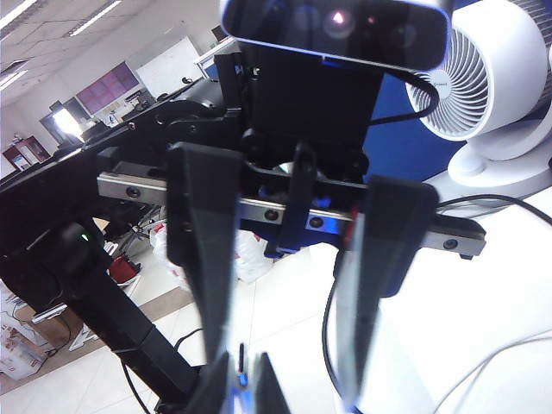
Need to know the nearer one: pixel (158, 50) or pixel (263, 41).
Pixel (263, 41).
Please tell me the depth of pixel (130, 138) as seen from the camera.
Around 27.2 centimetres.
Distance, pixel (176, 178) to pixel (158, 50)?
Around 573.8 centimetres.
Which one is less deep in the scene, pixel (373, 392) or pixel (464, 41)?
Pixel (373, 392).
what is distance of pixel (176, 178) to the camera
Around 15.9 centimetres.
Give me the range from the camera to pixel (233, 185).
Around 14.5 centimetres.
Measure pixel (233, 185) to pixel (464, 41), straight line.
Around 55.4 centimetres.
